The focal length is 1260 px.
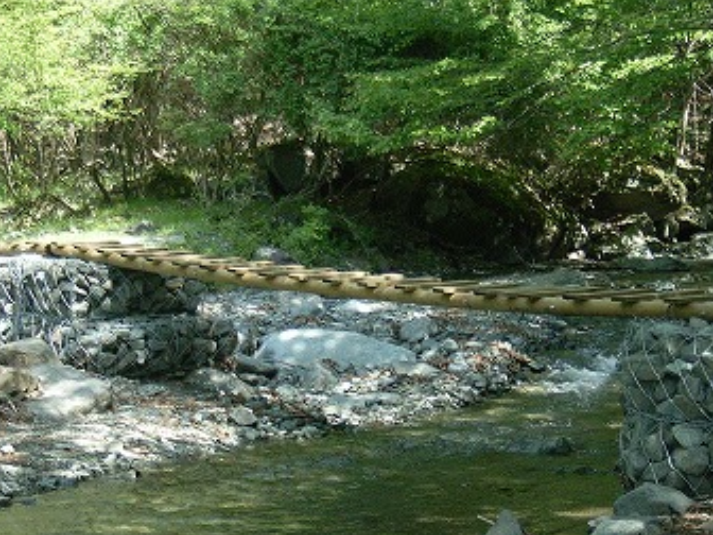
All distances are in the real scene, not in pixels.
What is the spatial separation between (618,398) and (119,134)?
10.6m

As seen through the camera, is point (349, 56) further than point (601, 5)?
Yes

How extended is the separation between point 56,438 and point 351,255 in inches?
322

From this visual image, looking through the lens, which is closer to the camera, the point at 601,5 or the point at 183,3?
the point at 601,5

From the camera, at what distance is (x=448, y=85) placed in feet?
46.2

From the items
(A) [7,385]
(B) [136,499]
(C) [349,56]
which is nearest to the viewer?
(B) [136,499]

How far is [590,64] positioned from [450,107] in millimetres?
3218

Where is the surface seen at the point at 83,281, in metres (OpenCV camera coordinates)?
(-2.29, 0.11, 10.46)

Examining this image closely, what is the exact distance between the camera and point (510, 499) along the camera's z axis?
7139 millimetres

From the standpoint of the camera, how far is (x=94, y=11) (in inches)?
659

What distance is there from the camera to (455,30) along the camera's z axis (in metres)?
15.6

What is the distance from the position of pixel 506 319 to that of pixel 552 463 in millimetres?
5489

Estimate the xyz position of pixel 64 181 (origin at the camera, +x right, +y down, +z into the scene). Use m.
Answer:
(-4.35, -1.28, 18.56)

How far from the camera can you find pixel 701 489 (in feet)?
21.2

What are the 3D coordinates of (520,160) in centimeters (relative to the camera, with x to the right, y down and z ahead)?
(235, -154, 1830)

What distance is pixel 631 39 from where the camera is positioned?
9465mm

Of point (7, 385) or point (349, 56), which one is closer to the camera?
point (7, 385)

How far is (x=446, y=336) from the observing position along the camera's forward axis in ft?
40.6

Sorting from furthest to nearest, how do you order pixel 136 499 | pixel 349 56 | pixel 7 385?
1. pixel 349 56
2. pixel 7 385
3. pixel 136 499

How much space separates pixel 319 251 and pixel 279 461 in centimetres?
791

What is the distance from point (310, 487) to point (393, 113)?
29.3ft

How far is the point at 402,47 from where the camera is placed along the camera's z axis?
16.1 metres

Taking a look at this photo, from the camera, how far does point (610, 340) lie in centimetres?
1288
